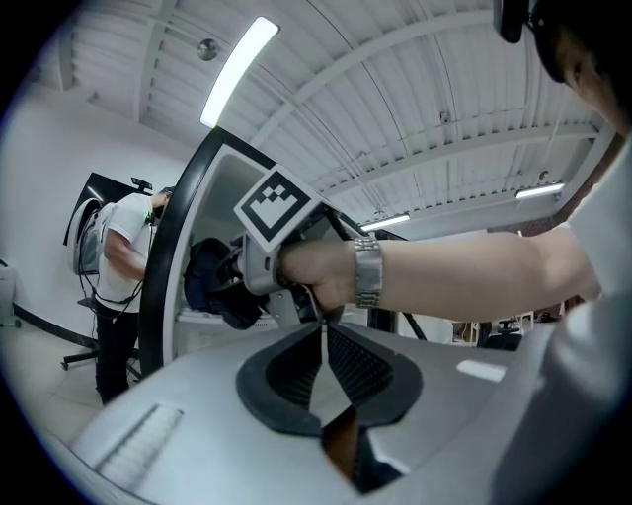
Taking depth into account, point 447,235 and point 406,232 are 1.04 m apart.
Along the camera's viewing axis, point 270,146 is 1.80 m out.
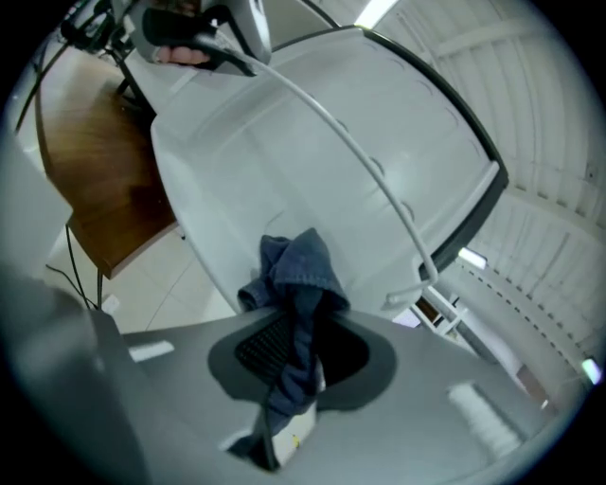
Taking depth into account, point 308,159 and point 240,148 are 0.09 m apart.
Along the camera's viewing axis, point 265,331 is 0.07 m out.
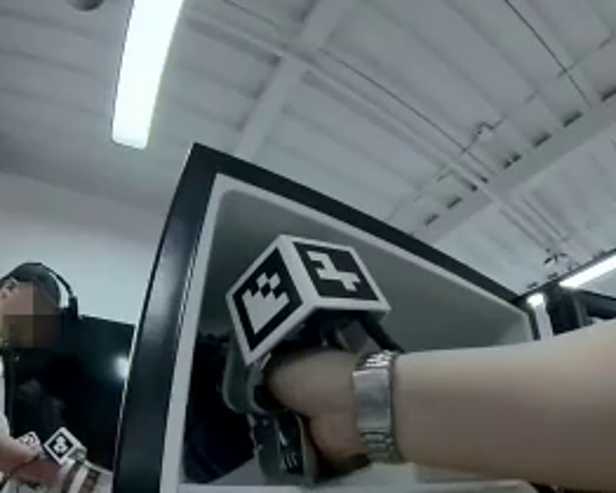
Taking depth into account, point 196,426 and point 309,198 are 0.21 m apart.
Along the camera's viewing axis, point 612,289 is 2.80 m out.
